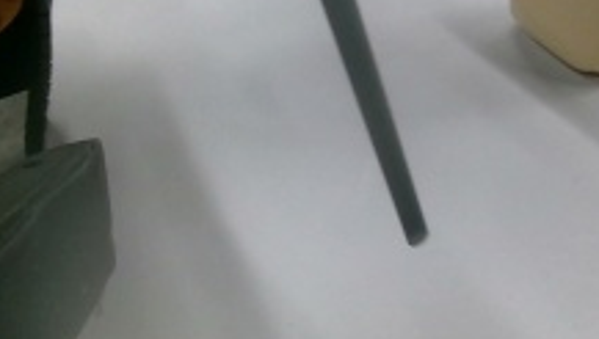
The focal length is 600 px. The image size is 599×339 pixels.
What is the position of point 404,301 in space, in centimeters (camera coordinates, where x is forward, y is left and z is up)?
(21.9, -3.8, -4.7)

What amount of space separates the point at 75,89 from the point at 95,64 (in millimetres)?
28

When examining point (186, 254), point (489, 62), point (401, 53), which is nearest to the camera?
point (186, 254)

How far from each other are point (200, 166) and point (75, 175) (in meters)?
0.227

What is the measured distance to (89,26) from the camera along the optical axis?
1.463 feet

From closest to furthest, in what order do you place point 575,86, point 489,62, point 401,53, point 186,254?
point 186,254
point 575,86
point 489,62
point 401,53

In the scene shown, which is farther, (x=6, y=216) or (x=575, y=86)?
(x=575, y=86)

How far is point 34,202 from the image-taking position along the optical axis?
0.215ft

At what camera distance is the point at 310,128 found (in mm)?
303

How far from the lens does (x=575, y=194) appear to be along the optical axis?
236 mm

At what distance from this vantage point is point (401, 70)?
0.322 m

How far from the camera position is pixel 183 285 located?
24.7 centimetres

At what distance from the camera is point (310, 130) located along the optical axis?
30.0 centimetres

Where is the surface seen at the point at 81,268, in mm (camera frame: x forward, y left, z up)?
(74, 26, -12)

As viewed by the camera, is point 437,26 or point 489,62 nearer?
point 489,62

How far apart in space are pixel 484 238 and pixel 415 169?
48 millimetres

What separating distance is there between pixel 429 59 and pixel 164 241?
0.169m

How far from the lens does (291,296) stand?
231 mm

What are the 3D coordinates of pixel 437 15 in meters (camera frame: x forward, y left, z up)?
(0.356, -0.085, 0.094)

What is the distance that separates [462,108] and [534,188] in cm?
6.2

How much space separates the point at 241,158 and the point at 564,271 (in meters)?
0.155

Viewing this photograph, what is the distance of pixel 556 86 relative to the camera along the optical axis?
285mm

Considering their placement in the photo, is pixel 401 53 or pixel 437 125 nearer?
pixel 437 125
